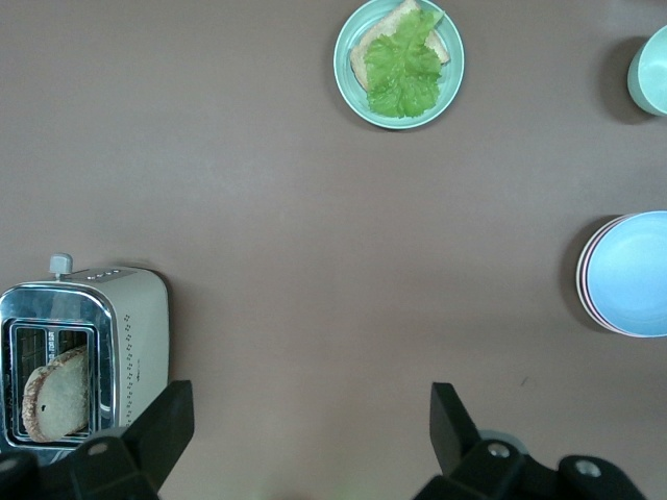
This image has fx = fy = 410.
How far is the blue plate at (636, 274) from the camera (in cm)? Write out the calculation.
Real span ~ 18.6 cm
Opposite edges: (626, 219), (626, 333)
Apparent span = 333 - 219 = 114 px
Depth = focal length * real span / apparent span = 410 * 18.6 / 114 = 66.9 cm
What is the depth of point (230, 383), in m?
0.684
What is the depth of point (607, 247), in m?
0.649
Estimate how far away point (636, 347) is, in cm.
68.3
